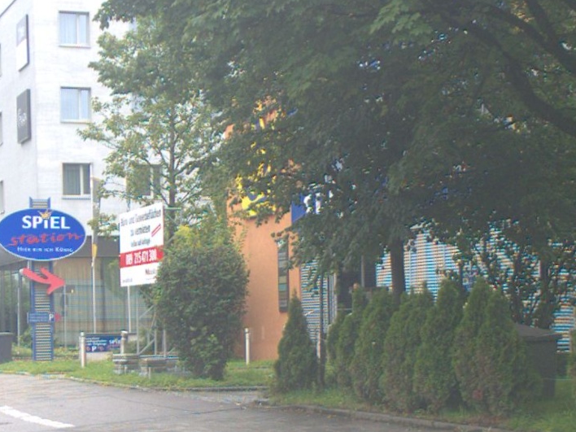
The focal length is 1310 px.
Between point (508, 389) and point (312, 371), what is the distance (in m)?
5.43

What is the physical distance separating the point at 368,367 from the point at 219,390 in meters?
7.59

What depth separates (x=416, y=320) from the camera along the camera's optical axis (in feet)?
50.1

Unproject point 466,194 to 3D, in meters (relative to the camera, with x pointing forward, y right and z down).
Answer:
(22.09, 2.92, -0.32)

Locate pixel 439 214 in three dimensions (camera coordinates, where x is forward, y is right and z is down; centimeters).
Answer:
(1888, 212, -2)

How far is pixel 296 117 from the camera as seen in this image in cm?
2136

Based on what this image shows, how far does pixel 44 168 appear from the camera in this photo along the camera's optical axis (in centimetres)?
5576

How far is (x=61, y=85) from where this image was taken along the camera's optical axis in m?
56.4

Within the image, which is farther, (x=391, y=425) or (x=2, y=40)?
(x=2, y=40)

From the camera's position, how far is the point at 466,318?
561 inches

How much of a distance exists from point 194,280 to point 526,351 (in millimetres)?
11729

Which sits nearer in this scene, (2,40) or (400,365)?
(400,365)

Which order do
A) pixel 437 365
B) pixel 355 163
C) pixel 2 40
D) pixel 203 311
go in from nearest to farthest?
1. pixel 437 365
2. pixel 355 163
3. pixel 203 311
4. pixel 2 40

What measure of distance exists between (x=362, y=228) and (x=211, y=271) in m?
6.66

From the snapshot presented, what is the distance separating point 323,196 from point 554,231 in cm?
341

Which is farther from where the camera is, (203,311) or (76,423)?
(203,311)

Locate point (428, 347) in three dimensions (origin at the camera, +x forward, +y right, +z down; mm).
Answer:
(14917, 1572, 1416)

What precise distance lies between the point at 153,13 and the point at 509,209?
21.1 feet

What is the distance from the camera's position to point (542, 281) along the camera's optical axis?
22699 millimetres

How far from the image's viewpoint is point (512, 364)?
13.6m

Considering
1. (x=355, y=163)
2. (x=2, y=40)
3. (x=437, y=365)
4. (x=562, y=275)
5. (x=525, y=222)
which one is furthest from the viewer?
(x=2, y=40)

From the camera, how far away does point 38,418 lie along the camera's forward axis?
20003 mm

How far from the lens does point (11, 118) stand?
198 feet
